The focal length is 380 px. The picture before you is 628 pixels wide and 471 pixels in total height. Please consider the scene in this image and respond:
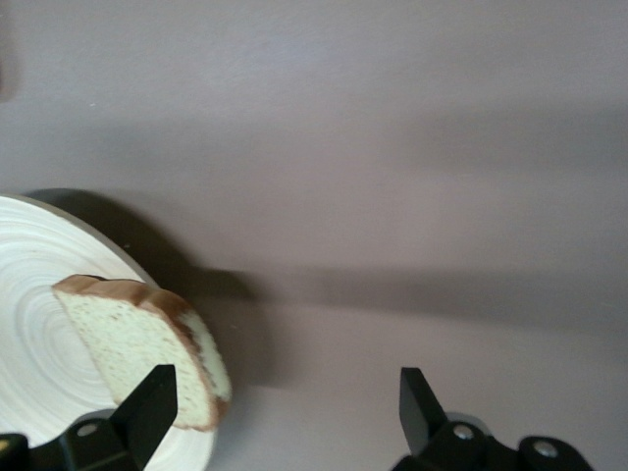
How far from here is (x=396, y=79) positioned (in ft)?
0.655

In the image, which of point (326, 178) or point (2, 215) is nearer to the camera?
point (326, 178)

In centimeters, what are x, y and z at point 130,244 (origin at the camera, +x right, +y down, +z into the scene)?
(-14.2, 0.6, 28.9)

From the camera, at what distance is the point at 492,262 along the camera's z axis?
0.721ft

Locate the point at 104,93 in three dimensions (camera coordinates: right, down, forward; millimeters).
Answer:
(-140, -95, 249)

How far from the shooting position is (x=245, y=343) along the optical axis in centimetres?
29.2

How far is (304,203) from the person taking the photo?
0.238 m

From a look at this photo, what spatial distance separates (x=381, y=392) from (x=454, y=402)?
5.0 cm

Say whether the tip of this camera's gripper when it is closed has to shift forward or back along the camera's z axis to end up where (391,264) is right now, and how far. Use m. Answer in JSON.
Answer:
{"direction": "forward", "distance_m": 0.073}

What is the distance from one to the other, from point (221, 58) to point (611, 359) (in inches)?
11.38

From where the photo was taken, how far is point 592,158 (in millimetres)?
188

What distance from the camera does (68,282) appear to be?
273 millimetres

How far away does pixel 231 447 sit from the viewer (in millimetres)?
340

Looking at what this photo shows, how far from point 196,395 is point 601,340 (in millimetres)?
244

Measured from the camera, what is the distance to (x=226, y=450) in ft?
1.125

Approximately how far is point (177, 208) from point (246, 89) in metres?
0.097

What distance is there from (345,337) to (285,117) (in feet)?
0.496

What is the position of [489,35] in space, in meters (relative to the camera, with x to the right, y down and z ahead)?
(0.084, -0.098, 0.182)

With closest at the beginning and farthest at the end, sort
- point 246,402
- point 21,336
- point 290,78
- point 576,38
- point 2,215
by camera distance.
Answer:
point 576,38 → point 290,78 → point 2,215 → point 246,402 → point 21,336

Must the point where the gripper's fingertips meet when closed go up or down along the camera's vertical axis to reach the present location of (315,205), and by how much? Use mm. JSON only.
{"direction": "up", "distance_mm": 79}

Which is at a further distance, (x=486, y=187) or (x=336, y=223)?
(x=336, y=223)

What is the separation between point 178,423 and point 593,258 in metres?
0.277

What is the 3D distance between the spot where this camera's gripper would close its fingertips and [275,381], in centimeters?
14.5

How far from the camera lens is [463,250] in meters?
0.222

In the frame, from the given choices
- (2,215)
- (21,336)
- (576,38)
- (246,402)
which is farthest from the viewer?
(21,336)

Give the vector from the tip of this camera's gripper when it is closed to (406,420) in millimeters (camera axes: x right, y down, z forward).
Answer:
(43, 6, -28)

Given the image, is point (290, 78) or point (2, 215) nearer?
point (290, 78)
